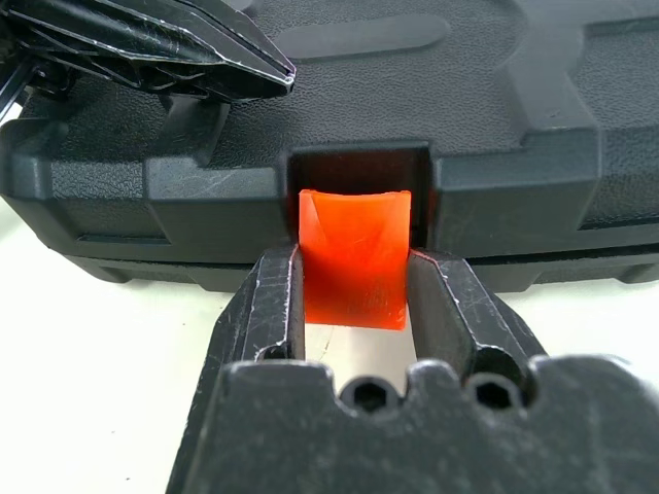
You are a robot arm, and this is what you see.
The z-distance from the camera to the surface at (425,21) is 5.5 inches.
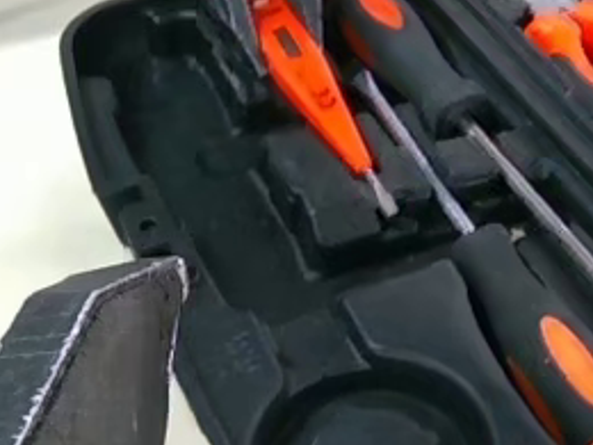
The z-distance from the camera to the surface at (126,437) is 3.2 inches.
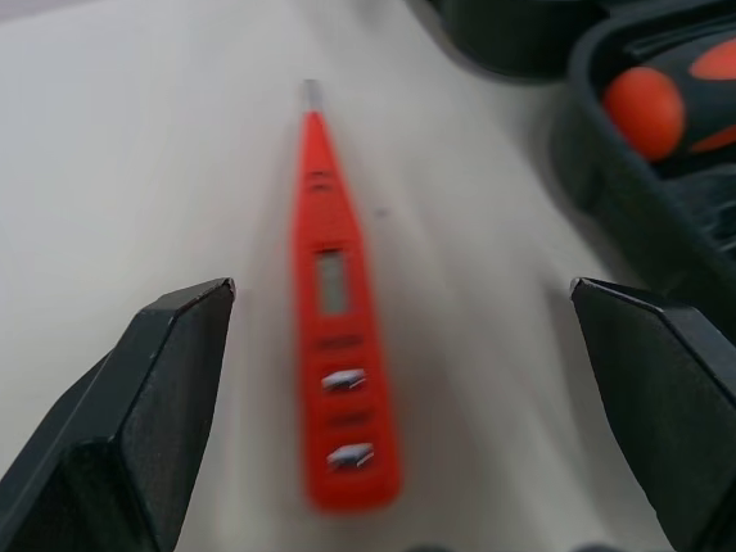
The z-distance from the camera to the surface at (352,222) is 4.6 inches.
